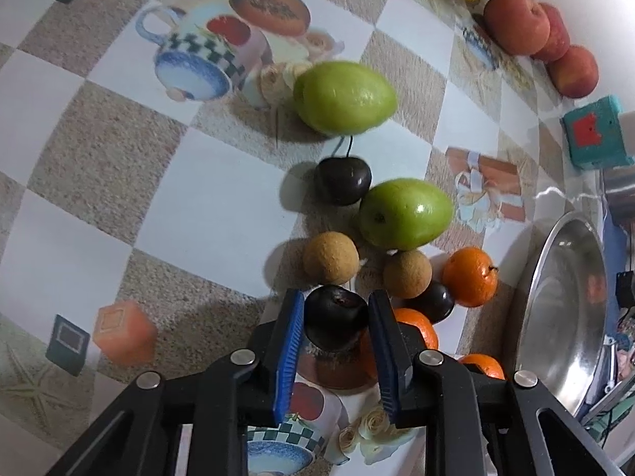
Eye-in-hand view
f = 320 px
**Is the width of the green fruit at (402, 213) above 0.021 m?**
Yes.

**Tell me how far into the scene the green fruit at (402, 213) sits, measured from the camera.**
0.140 m.

